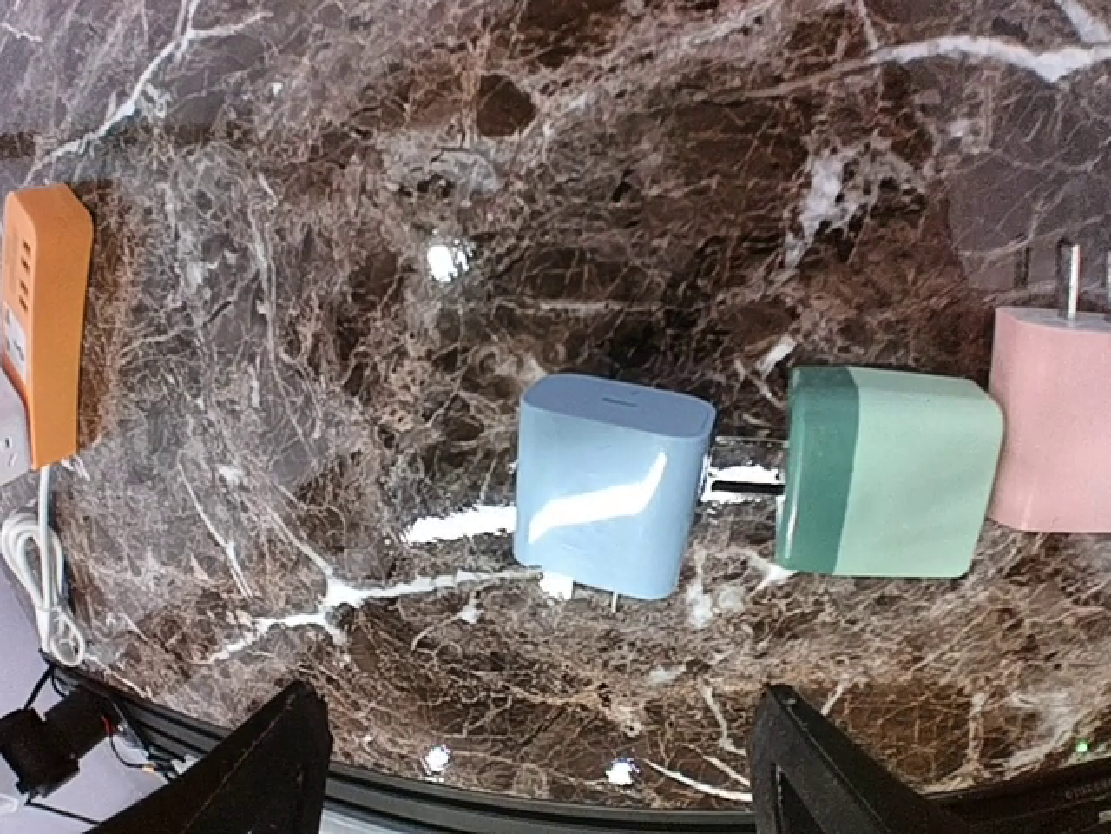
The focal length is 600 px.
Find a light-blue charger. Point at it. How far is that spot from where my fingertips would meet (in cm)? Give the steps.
Where the fingertips would meet: at (541, 720), depth ≈ 9.4 cm
Light-blue charger: at (611, 452), depth ≈ 12.2 cm
Forward = object depth − fingertip depth = 12.2 − 9.4 = 2.8 cm
Right of the fingertips ≈ 1.5 cm
Down from the fingertips ≈ -4.5 cm
Distance = √(forward² + right² + down²) = √(2.8² + 1.5² + (-4.5)²) = 5.5 cm
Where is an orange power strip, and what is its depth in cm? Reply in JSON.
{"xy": [47, 225], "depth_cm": 18.7}
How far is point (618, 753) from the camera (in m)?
0.19
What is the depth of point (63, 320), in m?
0.22
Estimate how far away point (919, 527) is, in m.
0.10
